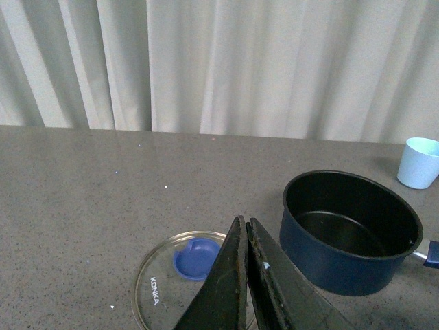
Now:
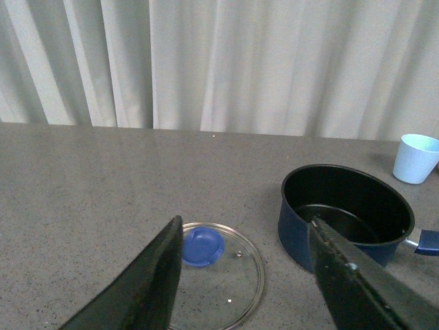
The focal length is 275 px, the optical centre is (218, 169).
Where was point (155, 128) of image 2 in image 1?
[153, 130]
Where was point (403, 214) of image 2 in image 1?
[410, 223]
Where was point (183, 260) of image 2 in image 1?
[181, 273]
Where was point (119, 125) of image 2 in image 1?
[117, 128]
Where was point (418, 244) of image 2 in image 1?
[426, 256]
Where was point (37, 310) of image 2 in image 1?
[28, 326]
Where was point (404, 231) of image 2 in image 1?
[411, 242]
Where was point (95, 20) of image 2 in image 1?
[91, 21]
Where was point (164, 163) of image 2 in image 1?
[162, 168]
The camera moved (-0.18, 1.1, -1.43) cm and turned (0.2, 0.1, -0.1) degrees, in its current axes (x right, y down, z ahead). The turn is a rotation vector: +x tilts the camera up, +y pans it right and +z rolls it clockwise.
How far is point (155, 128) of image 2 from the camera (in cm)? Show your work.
Same point in image 1: (153, 130)
Lens distortion: small
Corrected for the turn = (153, 130) rotated by (-0.2, -0.1, 0.1) degrees = (153, 131)
Parallax in y = 131 - 128 = 3 px, too small to triangulate
Estimated depth ≈ 75.5 cm
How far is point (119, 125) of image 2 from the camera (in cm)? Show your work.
Same point in image 1: (117, 128)
Lens distortion: small
Corrected for the turn = (117, 128) rotated by (-0.2, -0.1, 0.1) degrees = (117, 129)
Parallax in y = 129 - 125 = 4 px, too small to triangulate
Estimated depth ≈ 75.1 cm
